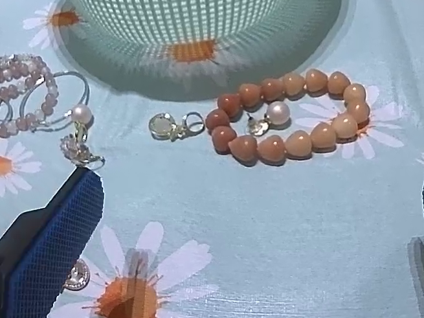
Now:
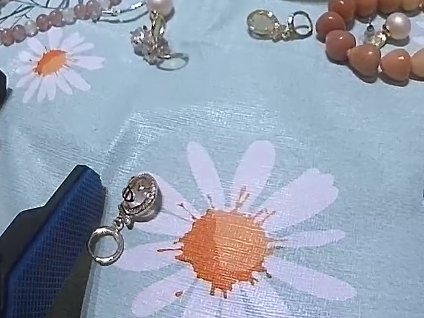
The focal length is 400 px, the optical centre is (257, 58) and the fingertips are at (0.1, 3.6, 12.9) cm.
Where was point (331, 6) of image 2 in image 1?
[220, 103]
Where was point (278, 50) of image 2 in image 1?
[173, 148]
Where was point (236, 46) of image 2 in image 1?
[141, 148]
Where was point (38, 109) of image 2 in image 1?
out of view
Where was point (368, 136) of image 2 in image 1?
[242, 213]
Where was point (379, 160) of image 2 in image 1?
[251, 232]
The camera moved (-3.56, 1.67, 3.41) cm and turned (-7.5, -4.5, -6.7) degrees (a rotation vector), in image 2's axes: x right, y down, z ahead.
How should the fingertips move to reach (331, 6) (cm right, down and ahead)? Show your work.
Match in image 1: (220, 103)
Lens distortion: small
Without the rotation = (220, 103) rotated by (7.5, 4.5, 6.7) degrees = (250, 48)
Disparity in x = 250 - 331 = -81 px
Pixels from centre = 250 - 257 = -7 px
Depth = (focal length · move right - pixels from centre · move ahead) / disparity = (400 · (-3.56) - (-7) · 3.41) / (-81) = (-1424 - (-23.87)) / (-81) = -1400.13 / (-81) = 17.3 cm
Right of the camera = (x - centre x) · depth / focal length = (331 - 257) · 17.3 / 400 = 3.2 cm
Down from the camera = (y - centre y) · depth / focal length = (6 - 58) · 17.3 / 400 = -2.2 cm
Offset = (right, down, depth) - fingertips = (3.2, -2.2, 17.3) - (0.1, 3.6, 12.9) = (3.1, -5.8, 4.4) cm
Would closing now pinch that exact spot? no
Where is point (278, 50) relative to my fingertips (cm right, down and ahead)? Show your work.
Match in image 1: (173, 148)
Lens distortion: small
Without the rotation = (173, 148) rotated by (7.5, 4.5, 6.7) degrees = (200, 85)
Disparity in x = 200 - 278 = -78 px
Pixels from centre = 200 - 257 = -57 px
Depth = (focal length · move right - pixels from centre · move ahead) / disparity = (400 · (-3.56) - (-57) · 3.41) / (-78) = (-1424 - (-194.37)) / (-78) = -1229.63 / (-78) = 15.8 cm
Right of the camera = (x - centre x) · depth / focal length = (278 - 257) · 15.8 / 400 = 0.8 cm
Down from the camera = (y - centre y) · depth / focal length = (50 - 58) · 15.8 / 400 = -0.3 cm
Offset = (right, down, depth) - fingertips = (0.8, -0.3, 15.8) - (0.1, 3.6, 12.9) = (0.7, -3.9, 2.9) cm
Would closing now pinch that exact spot? no
